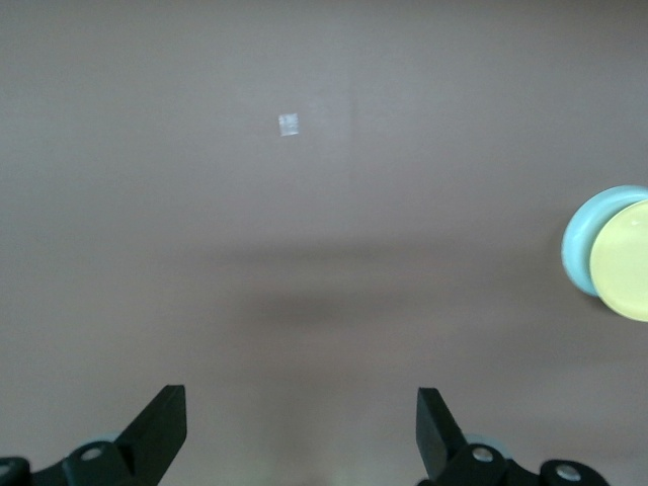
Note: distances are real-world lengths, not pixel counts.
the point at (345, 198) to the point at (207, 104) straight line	24.8 centimeters
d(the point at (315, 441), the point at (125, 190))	53.8 centimeters
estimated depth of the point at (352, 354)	66.8 centimeters
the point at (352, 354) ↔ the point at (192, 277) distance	29.6 centimeters
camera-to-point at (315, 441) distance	70.8 centimeters
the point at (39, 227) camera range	61.8 centimeters
